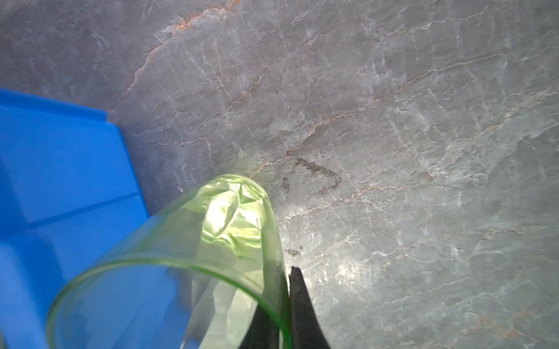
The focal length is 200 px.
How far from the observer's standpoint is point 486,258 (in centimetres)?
16.2

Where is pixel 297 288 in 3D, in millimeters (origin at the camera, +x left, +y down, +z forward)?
(-6, 44, 78)

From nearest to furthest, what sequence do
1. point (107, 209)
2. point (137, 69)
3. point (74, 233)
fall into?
point (74, 233) → point (107, 209) → point (137, 69)

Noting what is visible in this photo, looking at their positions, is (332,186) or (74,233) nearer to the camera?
(74,233)

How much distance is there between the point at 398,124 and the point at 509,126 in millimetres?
83

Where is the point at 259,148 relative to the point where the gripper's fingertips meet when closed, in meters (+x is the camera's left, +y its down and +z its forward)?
(0.018, -0.066, 0.072)

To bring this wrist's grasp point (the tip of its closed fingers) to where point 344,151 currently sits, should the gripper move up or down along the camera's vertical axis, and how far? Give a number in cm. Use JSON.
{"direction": "up", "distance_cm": 6.3}

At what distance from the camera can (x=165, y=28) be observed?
0.530 feet

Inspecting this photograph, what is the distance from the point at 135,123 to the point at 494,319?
13.65 inches

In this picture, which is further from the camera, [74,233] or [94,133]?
[94,133]

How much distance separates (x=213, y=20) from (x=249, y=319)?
202 mm

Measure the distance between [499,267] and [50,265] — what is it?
0.30m

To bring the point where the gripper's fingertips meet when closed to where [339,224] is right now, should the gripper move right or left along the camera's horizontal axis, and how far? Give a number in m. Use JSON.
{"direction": "right", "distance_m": 0.049}

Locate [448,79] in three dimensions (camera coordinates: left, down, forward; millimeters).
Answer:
(-126, -64, 150)

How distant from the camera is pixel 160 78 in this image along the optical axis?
0.17 m

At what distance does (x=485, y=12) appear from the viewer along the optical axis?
14.3 cm

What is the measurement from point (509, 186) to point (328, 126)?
14.8 centimetres

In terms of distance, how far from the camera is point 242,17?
0.512 ft

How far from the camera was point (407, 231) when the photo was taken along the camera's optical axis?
0.539ft

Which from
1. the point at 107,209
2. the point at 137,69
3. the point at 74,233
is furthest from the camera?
the point at 137,69

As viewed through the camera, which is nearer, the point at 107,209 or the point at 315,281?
the point at 107,209

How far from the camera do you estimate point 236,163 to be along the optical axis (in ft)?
0.56

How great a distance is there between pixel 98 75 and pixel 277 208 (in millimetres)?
189

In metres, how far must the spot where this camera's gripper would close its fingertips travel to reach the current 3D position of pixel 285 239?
0.08

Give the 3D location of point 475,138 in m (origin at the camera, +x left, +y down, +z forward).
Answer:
(-0.150, -0.022, 0.153)

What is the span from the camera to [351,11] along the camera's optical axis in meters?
0.15

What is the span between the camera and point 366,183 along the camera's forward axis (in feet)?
0.53
